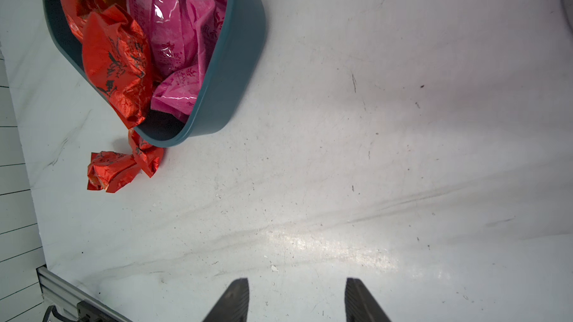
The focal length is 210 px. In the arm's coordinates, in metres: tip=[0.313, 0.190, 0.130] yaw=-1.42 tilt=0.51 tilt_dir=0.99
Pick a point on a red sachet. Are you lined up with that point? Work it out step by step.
Red sachet: pixel (117, 61)
Where the gripper would land: (347, 212)
Offset right in the image ~ -0.181 m
Offset up in the image ~ 0.122 m
Image right, in the arm's axes = (cos(yaw), sin(yaw)) = (cos(-1.42), sin(-1.42)) = (0.150, -0.989)
Image up, in the arm's axes = (-sin(yaw), cos(yaw)) = (0.989, 0.150)
Move = offset right * image right + offset up * image up = -0.181 * (0.150, -0.989) + 0.122 * (0.989, 0.150) = (0.094, 0.197) m
New position = tip + move = (0.313, 0.190) + (0.094, 0.197) = (0.407, 0.387) m
Distance to move = sqrt(0.094**2 + 0.197**2) = 0.218 m
Lined up (within 0.02 m)? 0.218 >= 0.02, so no
